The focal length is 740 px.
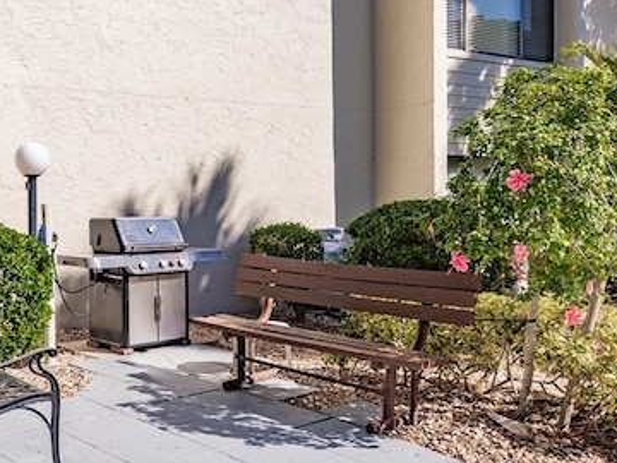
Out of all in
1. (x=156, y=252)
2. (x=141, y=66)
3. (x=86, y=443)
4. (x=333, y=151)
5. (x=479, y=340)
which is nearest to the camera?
(x=86, y=443)

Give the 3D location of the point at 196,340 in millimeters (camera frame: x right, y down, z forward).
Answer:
(-1164, 1128, 7599)

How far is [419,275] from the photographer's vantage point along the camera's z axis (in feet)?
17.2

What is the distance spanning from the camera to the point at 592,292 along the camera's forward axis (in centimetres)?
500

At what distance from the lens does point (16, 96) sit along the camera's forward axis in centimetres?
736

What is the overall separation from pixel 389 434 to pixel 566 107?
2287 millimetres

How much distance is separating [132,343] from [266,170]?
11.3 feet

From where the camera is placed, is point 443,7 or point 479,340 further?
point 443,7

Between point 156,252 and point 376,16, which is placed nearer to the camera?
point 156,252

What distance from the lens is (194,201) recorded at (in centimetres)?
890

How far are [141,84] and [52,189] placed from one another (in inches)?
63.3

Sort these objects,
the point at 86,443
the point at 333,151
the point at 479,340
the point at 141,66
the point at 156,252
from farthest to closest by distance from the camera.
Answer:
the point at 333,151
the point at 141,66
the point at 156,252
the point at 479,340
the point at 86,443

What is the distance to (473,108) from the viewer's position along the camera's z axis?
11505 mm

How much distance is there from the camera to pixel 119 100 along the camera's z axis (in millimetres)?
8137

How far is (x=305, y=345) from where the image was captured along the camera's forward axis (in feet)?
16.6

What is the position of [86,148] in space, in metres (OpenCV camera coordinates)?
(-2.41, -0.90, 7.89)

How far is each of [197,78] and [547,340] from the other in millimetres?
5367

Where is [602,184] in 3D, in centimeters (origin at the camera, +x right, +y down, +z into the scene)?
(167, -27, 448)

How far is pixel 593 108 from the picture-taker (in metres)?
4.70

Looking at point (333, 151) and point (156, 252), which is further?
point (333, 151)

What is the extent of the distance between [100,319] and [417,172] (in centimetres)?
552

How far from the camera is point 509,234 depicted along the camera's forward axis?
459 cm

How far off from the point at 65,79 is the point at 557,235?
5.44m
